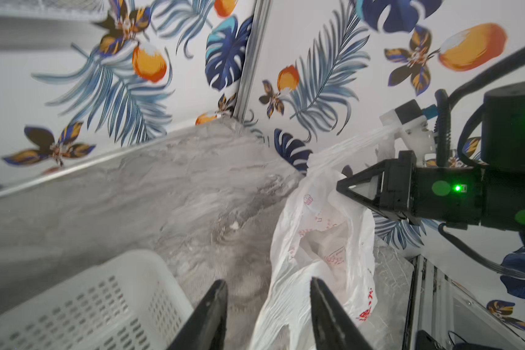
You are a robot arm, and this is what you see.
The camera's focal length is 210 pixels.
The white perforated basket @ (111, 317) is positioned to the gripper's left.
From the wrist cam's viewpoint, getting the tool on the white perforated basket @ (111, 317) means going down.
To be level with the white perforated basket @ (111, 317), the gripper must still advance 0.12 metres.
